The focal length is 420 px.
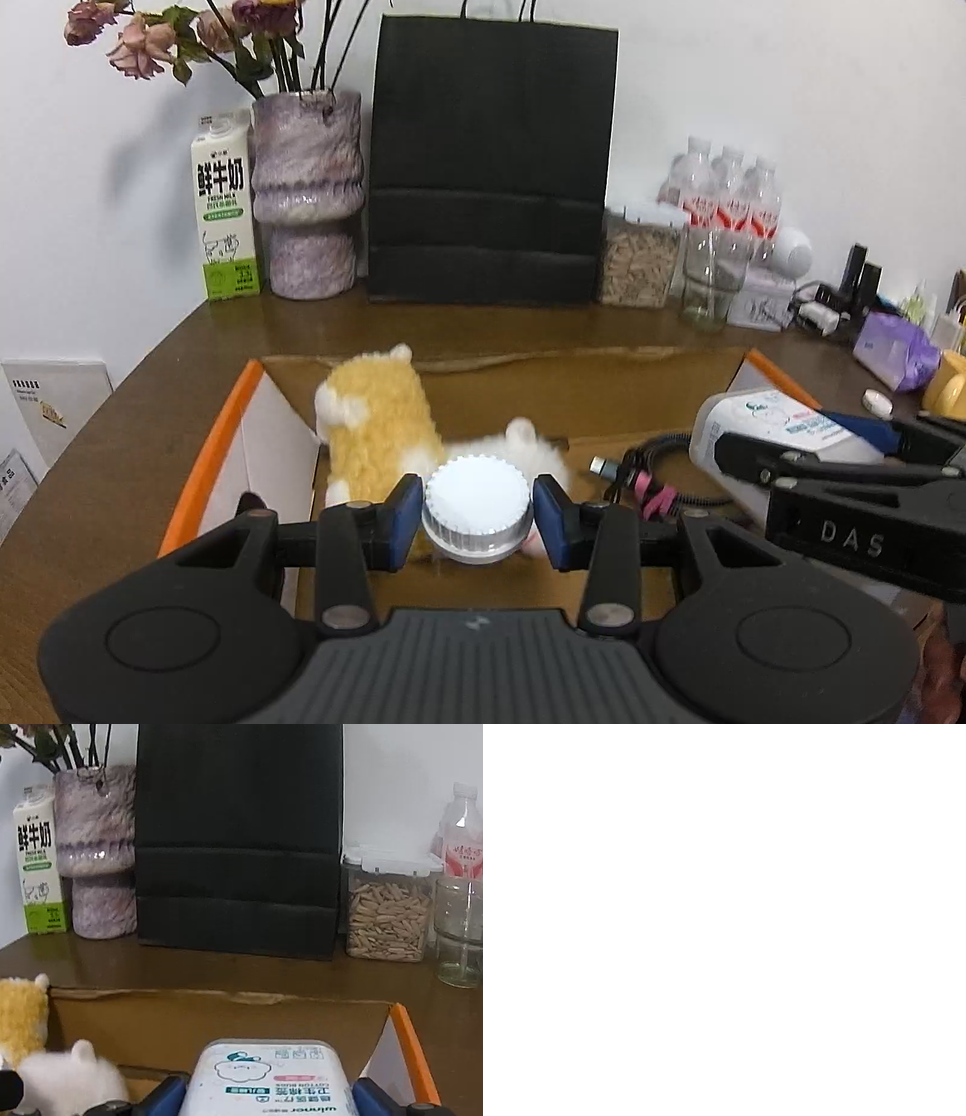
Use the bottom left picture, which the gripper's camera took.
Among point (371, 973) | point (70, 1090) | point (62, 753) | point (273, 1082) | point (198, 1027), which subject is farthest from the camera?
point (62, 753)

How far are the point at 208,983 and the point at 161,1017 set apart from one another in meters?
0.173

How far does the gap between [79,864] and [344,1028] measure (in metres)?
0.424

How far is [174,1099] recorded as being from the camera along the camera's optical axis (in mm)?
111

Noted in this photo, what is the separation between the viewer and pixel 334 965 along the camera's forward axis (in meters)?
0.478

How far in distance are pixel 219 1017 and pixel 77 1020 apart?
0.109 meters

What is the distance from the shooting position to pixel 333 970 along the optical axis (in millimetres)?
464

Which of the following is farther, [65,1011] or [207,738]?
[207,738]

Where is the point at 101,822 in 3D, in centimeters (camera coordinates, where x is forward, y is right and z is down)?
(52.3, -18.3, -13.2)

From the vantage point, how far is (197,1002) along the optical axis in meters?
0.263

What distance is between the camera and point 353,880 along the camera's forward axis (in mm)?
467

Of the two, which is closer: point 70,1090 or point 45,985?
point 70,1090

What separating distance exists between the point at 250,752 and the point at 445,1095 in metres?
0.398

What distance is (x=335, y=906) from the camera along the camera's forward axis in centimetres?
47.1

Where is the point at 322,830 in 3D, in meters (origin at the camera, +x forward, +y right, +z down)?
(0.451, 0.088, -0.101)

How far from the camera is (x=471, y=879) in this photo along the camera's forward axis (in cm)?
45.2

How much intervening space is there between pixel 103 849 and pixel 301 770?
0.891 ft

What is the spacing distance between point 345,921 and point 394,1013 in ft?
0.911

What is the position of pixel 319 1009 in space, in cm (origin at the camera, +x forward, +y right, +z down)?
(25.0, 4.8, 5.4)

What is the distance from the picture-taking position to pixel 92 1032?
0.937 ft

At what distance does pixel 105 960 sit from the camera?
1.665ft

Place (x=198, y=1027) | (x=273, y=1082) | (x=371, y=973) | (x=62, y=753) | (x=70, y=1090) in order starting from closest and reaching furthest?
1. (x=273, y=1082)
2. (x=70, y=1090)
3. (x=198, y=1027)
4. (x=371, y=973)
5. (x=62, y=753)

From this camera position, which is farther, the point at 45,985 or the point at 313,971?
the point at 313,971
